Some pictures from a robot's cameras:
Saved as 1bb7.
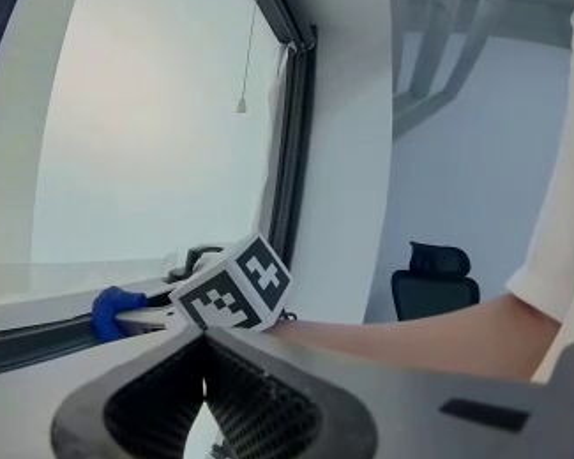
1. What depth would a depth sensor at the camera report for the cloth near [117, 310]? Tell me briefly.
The camera is 26.3 centimeters from the cloth near [117, 310].
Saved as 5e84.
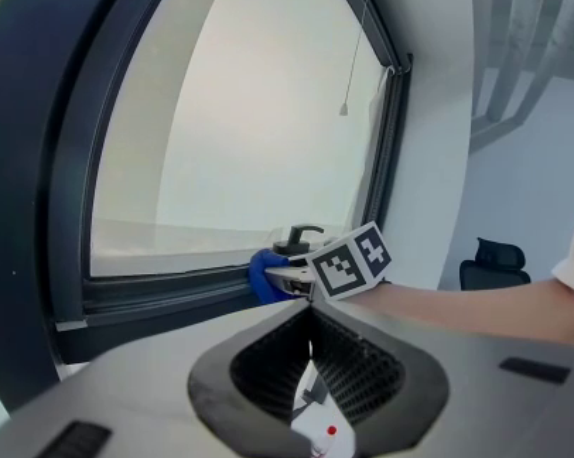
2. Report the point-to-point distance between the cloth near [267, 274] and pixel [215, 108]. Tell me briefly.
Just about 27.9 centimeters.
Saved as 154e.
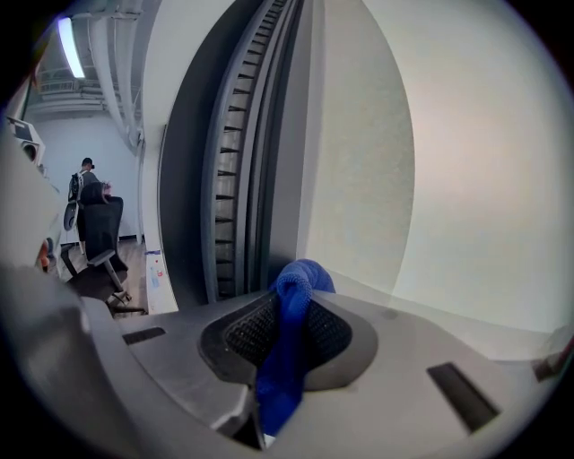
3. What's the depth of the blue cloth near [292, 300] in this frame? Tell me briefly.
It's roughly 9.0 centimeters from the lens.
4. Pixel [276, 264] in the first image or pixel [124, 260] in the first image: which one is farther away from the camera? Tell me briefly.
Pixel [124, 260] in the first image lies farther out.
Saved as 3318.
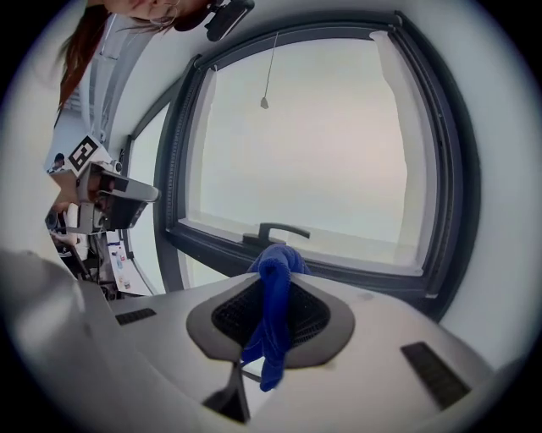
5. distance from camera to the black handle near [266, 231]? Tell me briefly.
Its depth is about 31.0 centimeters.
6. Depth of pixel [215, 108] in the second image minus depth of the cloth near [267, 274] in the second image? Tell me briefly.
Roughly -6.6 centimeters.
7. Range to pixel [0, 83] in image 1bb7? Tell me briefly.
It's roughly 13.1 centimeters from the lens.
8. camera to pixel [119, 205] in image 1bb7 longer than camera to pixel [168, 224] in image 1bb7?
no
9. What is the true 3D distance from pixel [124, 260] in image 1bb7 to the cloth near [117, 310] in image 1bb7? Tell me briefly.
Roughly 11.1 centimeters in a straight line.
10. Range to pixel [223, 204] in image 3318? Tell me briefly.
About 40.3 centimeters from the camera.
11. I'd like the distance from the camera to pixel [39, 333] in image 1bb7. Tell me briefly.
Depth: 18.2 centimeters.
